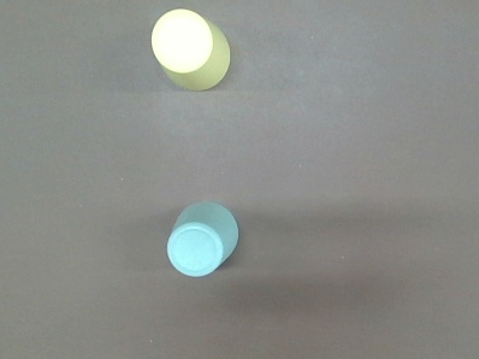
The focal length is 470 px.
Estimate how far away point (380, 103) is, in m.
0.519
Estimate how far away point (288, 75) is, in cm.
51.4
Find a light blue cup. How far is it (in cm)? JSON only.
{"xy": [206, 233], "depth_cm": 46.1}
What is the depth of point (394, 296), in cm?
56.2
